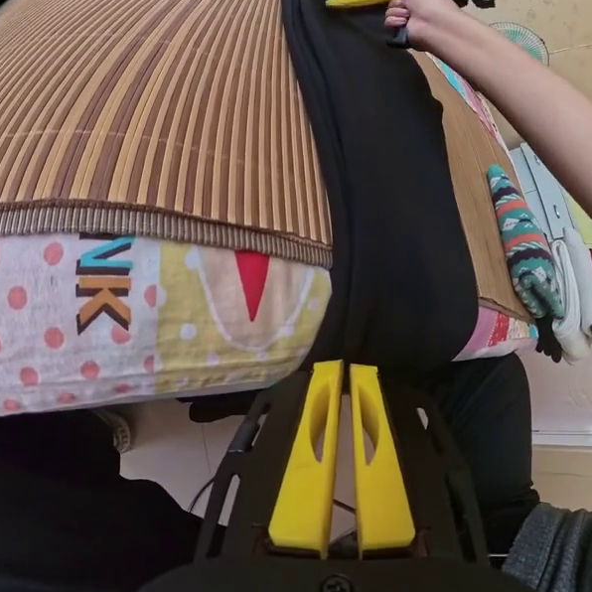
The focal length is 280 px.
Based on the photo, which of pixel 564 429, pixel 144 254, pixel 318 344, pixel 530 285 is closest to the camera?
pixel 144 254

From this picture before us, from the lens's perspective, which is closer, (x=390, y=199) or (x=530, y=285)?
(x=390, y=199)

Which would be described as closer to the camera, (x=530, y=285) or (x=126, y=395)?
(x=126, y=395)

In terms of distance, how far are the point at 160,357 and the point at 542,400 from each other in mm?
2678

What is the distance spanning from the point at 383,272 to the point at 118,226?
17.9 cm

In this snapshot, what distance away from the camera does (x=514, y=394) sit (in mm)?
427

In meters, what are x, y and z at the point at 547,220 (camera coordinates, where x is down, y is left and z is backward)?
(-0.710, -1.777, -1.527)

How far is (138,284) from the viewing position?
0.405ft

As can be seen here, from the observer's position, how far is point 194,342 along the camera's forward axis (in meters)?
0.144

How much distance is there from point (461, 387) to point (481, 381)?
0.146 ft

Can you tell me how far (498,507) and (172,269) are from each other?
1.719 feet

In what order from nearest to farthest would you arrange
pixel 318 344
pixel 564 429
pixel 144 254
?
1. pixel 144 254
2. pixel 318 344
3. pixel 564 429

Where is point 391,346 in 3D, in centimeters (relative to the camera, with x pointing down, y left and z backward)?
(4.2, -8.4, -23.4)

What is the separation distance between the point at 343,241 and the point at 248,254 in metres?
0.072

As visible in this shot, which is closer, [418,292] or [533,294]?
[418,292]

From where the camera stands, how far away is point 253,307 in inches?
6.27

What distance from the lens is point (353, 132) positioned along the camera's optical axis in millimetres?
228

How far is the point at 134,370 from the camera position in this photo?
0.129 metres

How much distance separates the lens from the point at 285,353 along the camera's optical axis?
0.182 m

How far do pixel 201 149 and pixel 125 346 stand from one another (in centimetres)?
11.1

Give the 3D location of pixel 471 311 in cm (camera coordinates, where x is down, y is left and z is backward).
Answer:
(1.0, -21.7, -30.7)

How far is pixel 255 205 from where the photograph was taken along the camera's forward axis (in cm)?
16.2

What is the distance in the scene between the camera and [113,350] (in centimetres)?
12.0
